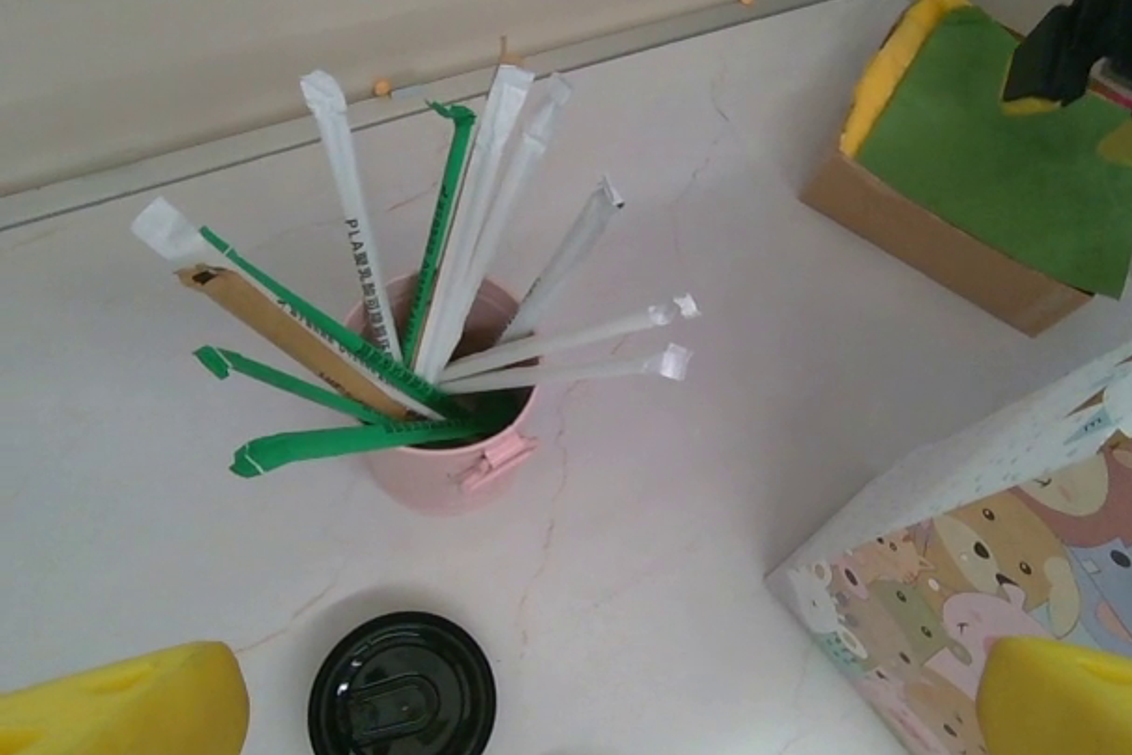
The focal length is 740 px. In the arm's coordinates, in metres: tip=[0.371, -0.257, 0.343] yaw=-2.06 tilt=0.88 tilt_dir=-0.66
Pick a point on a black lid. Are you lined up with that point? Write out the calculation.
Black lid: pixel (403, 696)
Where the gripper would land if it went straight down: (492, 716)
Error right in the image ≈ -0.045 m
Error up in the image ≈ 0.010 m
Image right, in the arm's axes = (cos(yaw), sin(yaw)) = (cos(-2.06), sin(-2.06)) = (-0.470, -0.883)
Image up, in the arm's axes = (-sin(yaw), cos(yaw)) = (0.883, -0.470)
Move = error right × image right + error up × image up = -0.045 × (-0.470, -0.883) + 0.010 × (0.883, -0.470) = (0.030, 0.035) m
Target = tip + move = (0.371, -0.257) + (0.030, 0.035) = (0.401, -0.222) m
Distance to move = √(0.030² + 0.035²) = 0.046 m
Lined up (within 0.02 m)? 0.046 ≥ 0.02, so no
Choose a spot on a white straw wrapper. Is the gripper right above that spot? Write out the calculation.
White straw wrapper: pixel (661, 314)
Where the gripper would land if it went straight down: (492, 716)
Error right in the image ≈ 0.051 m
Error up in the image ≈ 0.143 m
Image right, in the arm's axes = (cos(yaw), sin(yaw)) = (cos(-2.06), sin(-2.06)) = (-0.470, -0.883)
Image up, in the arm's axes = (-sin(yaw), cos(yaw)) = (0.883, -0.470)
Move = error right × image right + error up × image up = 0.051 × (-0.470, -0.883) + 0.143 × (0.883, -0.470) = (0.102, -0.112) m
Target = tip + move = (0.371, -0.257) + (0.102, -0.112) = (0.473, -0.369) m
Distance to move = √(0.102² + (-0.112)²) = 0.151 m
Lined up (within 0.02 m)? 0.151 ≥ 0.02, so no
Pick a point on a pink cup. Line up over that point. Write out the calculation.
Pink cup: pixel (444, 480)
Where the gripper would land if it went straight down: (492, 716)
Error right in the image ≈ -0.030 m
Error up in the image ≈ 0.105 m
Image right, in the arm's axes = (cos(yaw), sin(yaw)) = (cos(-2.06), sin(-2.06)) = (-0.470, -0.883)
Image up, in the arm's axes = (-sin(yaw), cos(yaw)) = (0.883, -0.470)
Move = error right × image right + error up × image up = -0.030 × (-0.470, -0.883) + 0.105 × (0.883, -0.470) = (0.107, -0.023) m
Target = tip + move = (0.371, -0.257) + (0.107, -0.023) = (0.478, -0.280) m
Distance to move = √(0.107² + (-0.023)²) = 0.109 m
Already lined up (within 0.02 m)? 0.109 ≥ 0.02, so no
